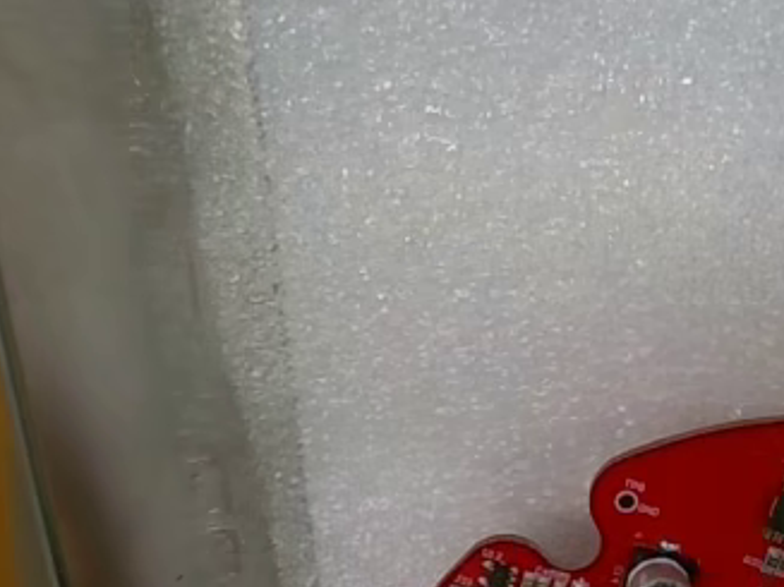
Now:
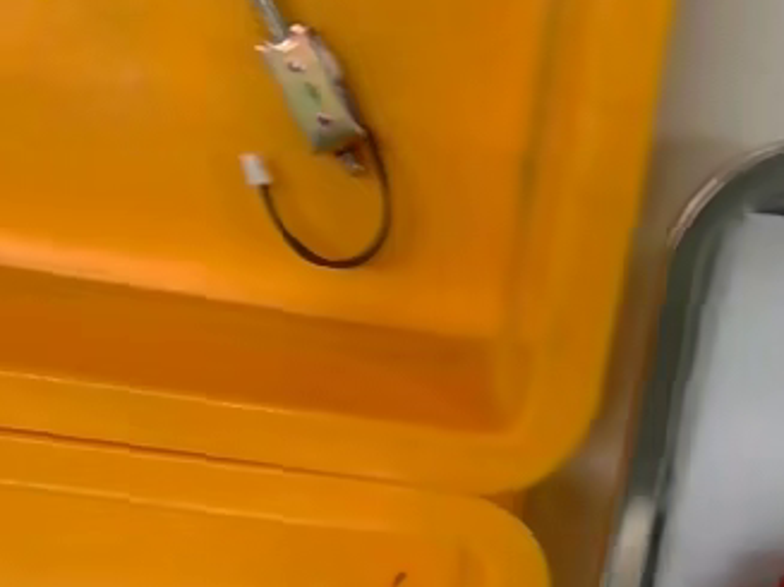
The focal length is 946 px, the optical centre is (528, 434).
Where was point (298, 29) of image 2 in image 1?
out of view
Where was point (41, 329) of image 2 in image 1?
out of view
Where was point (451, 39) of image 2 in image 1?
out of view
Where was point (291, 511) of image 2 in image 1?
out of view
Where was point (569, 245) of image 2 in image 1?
out of view
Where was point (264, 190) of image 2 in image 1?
out of view
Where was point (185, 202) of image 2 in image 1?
out of view
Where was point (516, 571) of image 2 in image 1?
out of view
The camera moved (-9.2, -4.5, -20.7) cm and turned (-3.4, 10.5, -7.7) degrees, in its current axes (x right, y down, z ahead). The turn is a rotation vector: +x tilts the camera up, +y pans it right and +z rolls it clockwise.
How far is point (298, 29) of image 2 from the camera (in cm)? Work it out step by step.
Match in image 1: out of view, so can't triangulate
Depth by eye ≈ 23.9 cm
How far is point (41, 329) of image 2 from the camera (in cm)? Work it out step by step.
Match in image 1: out of view, so can't triangulate
Depth by eye ≈ 24.2 cm
